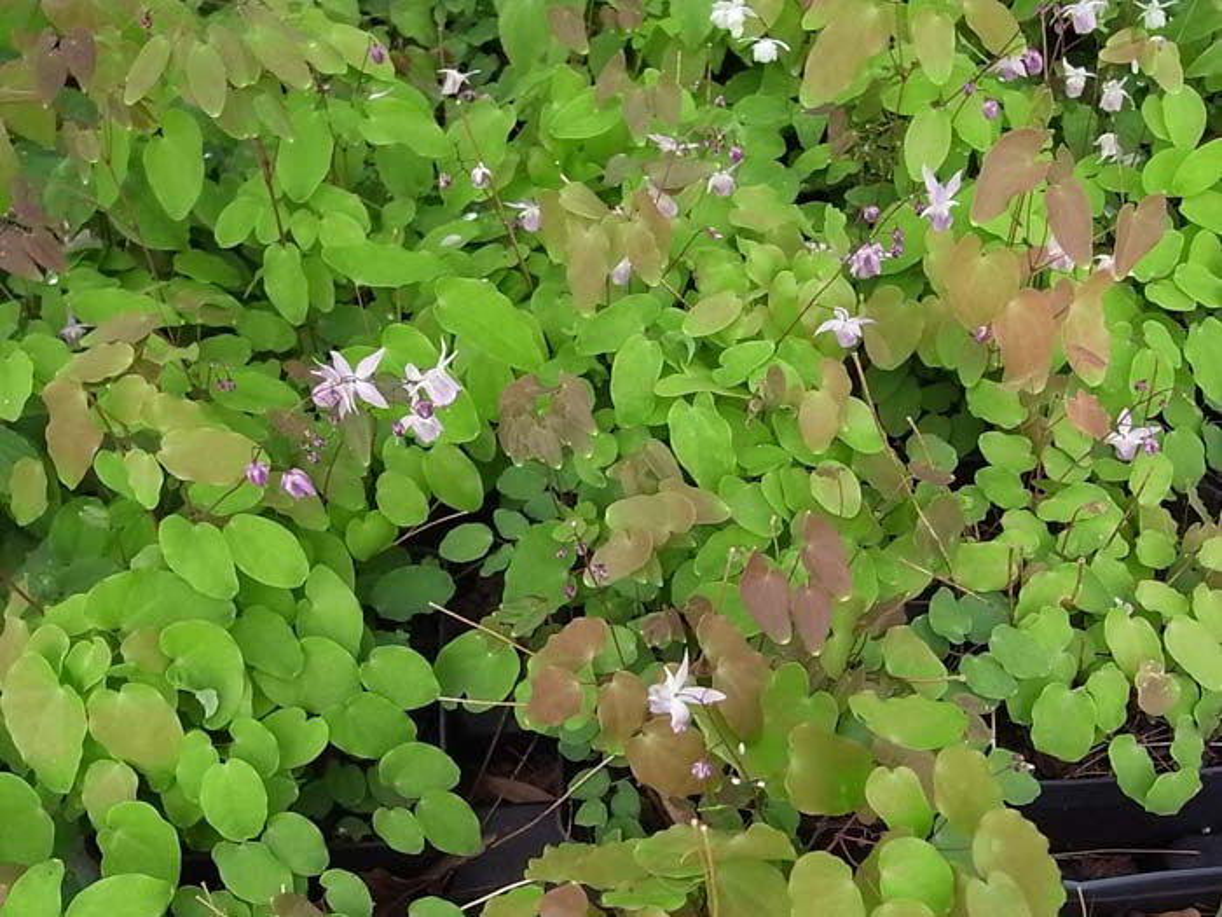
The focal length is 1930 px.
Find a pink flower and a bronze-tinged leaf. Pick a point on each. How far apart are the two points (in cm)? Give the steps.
Pink flower: pixel (348, 383), depth: about 72.0 cm
Bronze-tinged leaf: pixel (734, 673), depth: about 70.0 cm
Difference in the image plane: about 17.7 cm
Depth difference = 72.0 - 70.0 = 2.0 cm
Straight-line distance = sqrt(difference in the image plane^2 + depth difference^2) = sqrt(17.7^2 + 2.0^2) = 17.8 cm
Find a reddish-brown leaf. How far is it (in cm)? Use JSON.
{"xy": [1088, 330], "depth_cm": 77.7}
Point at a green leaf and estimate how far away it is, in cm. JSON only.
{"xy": [381, 264], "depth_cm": 81.7}
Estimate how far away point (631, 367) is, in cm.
78.3
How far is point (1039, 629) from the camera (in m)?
0.75
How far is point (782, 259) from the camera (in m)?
0.82
